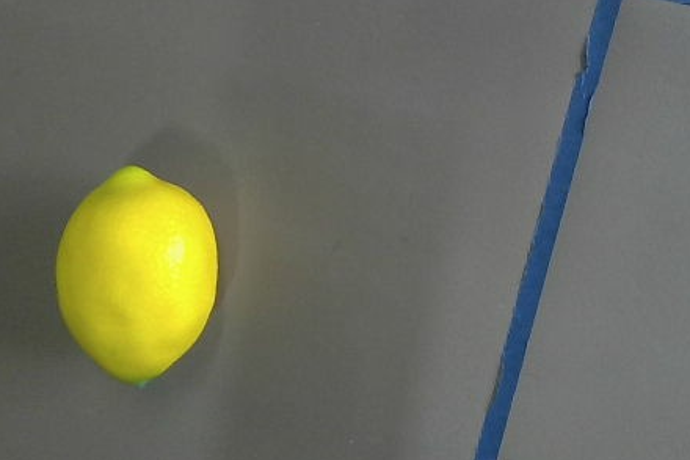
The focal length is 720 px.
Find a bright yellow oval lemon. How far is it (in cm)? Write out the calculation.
Position in the image: (135, 251)
Edges: (75, 210), (200, 334)
Span in the image = √((200 - 75)² + (334 - 210)²) = 176 px
Physical span ≈ 7.4 cm
Depth = focal length · physical span / span in the image = 720 · 7.4 / 176 = 30.3 cm
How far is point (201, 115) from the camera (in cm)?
34.5
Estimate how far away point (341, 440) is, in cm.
34.3
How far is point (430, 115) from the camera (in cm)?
33.3
